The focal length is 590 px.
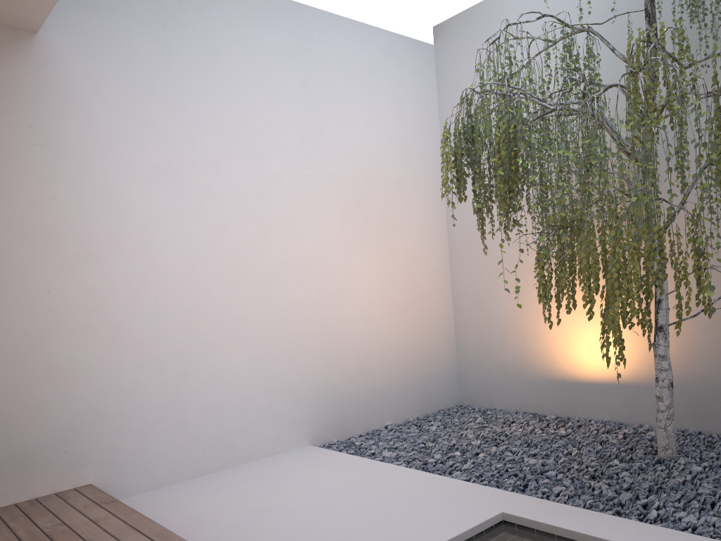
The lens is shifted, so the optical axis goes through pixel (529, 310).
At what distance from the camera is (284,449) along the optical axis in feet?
13.6

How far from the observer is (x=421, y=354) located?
5.09m

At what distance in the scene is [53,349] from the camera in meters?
3.19

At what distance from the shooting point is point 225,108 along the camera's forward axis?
389 cm

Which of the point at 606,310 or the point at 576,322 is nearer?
the point at 606,310

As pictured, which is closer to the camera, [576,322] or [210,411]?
[210,411]

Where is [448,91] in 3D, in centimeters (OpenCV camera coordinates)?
(-72, -191, 517)

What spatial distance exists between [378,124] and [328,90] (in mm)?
471

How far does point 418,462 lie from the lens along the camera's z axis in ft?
12.4

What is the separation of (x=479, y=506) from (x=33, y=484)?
239 cm

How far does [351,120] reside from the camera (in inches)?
181

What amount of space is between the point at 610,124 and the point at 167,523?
307 centimetres

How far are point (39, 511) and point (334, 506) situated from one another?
1.42m

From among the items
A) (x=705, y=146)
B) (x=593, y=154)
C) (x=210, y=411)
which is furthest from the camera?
(x=210, y=411)

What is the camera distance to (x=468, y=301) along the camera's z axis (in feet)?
17.2

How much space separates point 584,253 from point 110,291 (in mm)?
2793

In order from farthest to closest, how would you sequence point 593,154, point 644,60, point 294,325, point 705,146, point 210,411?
point 294,325
point 210,411
point 593,154
point 644,60
point 705,146

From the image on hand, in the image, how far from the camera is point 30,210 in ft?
10.3

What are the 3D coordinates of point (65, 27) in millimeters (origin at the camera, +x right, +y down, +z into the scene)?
(-2566, -1555, 3249)

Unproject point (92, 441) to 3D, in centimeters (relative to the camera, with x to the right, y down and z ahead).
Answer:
(-242, 73, 331)

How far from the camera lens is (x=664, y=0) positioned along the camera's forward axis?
150 inches

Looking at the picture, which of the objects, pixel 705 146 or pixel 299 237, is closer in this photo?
pixel 705 146

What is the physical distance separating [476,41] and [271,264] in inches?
96.7
